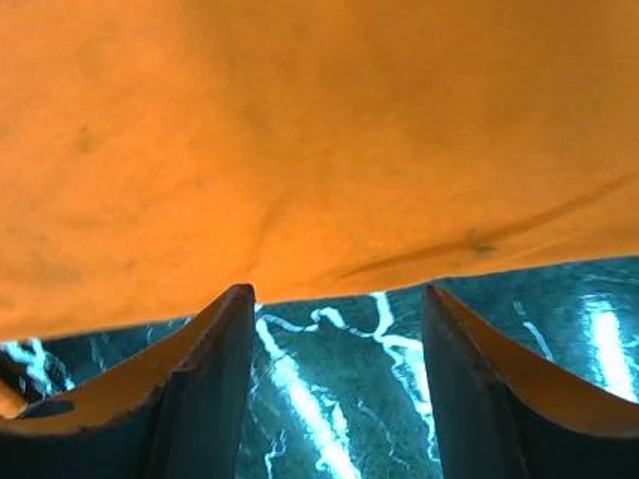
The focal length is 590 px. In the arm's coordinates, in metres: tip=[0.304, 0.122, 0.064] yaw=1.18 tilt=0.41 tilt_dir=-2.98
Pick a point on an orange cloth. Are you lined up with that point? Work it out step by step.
Orange cloth: at (154, 84)
Spot straight below the gripper: (373, 203)
Error right in the image ≈ -0.070 m
Error up in the image ≈ 0.037 m
Image right, in the arm's axes = (cos(yaw), sin(yaw)) = (cos(1.18), sin(1.18)) = (0.381, 0.925)
Image up, in the arm's axes = (-sin(yaw), cos(yaw)) = (-0.925, 0.381)
Move = error right × image right + error up × image up = -0.070 × (0.381, 0.925) + 0.037 × (-0.925, 0.381) = (-0.061, -0.051) m
New position = tip + move = (0.304, 0.122) + (-0.061, -0.051) = (0.243, 0.071) m
Distance to move = √((-0.061)² + (-0.051)²) = 0.080 m
Lined up (within 0.02 m)? 0.080 ≥ 0.02, so no
